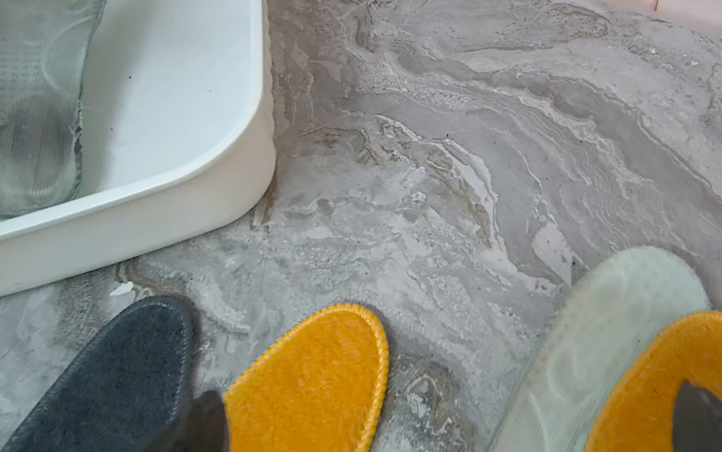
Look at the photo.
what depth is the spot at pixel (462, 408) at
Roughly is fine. 26 centimeters.
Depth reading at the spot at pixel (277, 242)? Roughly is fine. 33 centimeters.
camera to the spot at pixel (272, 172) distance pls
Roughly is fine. 35 centimeters.
